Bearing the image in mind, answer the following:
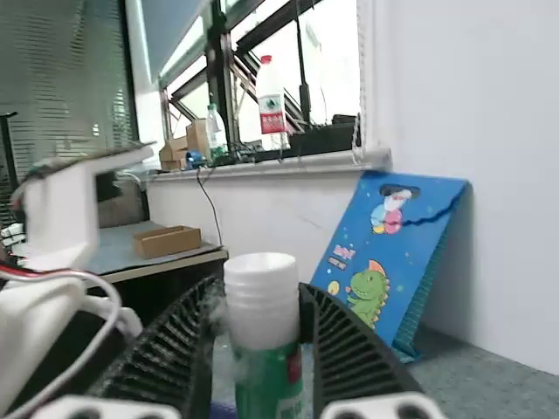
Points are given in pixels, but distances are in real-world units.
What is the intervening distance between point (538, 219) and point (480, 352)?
0.186m

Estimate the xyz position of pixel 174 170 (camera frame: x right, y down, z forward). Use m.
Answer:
(-0.478, -0.165, 1.653)

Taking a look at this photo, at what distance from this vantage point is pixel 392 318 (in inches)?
19.09

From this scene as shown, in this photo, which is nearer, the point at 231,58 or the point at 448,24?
the point at 448,24

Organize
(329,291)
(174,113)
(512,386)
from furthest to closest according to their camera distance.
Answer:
(174,113), (329,291), (512,386)

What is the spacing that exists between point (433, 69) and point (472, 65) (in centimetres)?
5.8

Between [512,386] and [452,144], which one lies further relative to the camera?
[452,144]

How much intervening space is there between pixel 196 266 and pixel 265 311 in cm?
125.0

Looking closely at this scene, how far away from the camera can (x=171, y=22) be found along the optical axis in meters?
1.620

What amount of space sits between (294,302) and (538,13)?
1.482 ft

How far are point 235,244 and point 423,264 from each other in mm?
771

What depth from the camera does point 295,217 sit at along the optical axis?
2.852 feet

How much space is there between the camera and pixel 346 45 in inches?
36.70

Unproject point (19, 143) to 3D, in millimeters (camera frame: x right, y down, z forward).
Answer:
(-1477, -365, 2168)

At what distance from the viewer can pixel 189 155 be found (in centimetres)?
148.2

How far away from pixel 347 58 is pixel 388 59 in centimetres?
36.6

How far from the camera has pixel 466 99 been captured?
0.489m

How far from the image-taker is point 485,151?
476 millimetres

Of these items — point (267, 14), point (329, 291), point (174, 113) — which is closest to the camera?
point (329, 291)

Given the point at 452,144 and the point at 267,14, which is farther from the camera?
the point at 267,14

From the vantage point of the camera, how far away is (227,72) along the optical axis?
1.513 m

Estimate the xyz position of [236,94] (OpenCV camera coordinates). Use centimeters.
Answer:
(-20.3, -45.0, 153.8)

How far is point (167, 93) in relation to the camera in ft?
7.551
